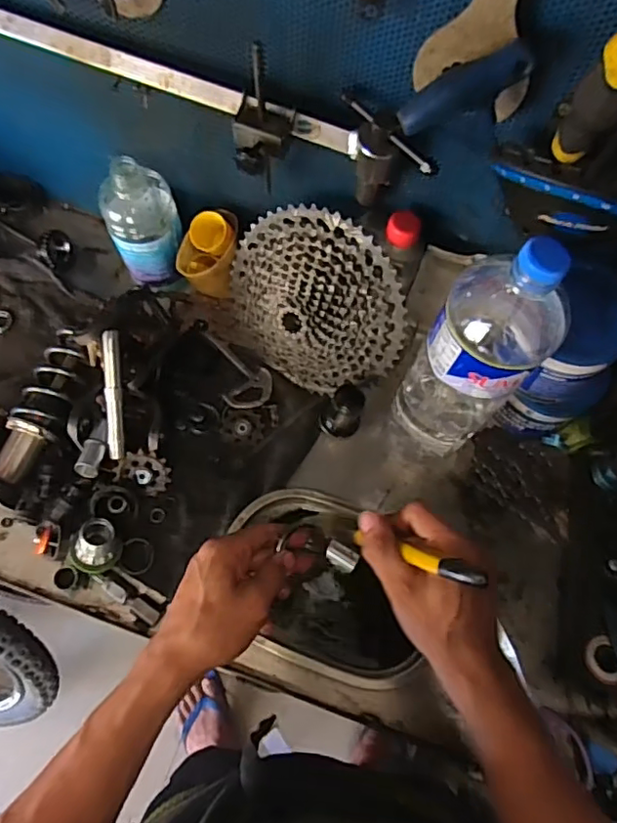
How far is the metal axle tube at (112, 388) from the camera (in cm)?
57.9
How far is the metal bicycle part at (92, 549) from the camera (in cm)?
54.9
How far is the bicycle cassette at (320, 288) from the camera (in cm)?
58.0
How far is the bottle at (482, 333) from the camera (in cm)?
50.5
